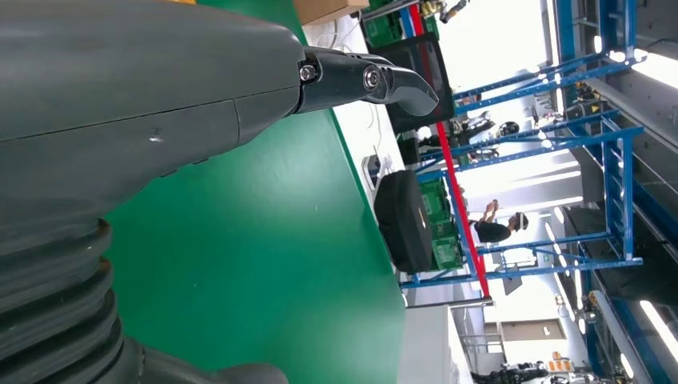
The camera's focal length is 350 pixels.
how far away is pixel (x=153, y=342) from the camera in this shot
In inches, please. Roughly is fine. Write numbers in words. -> eleven inches
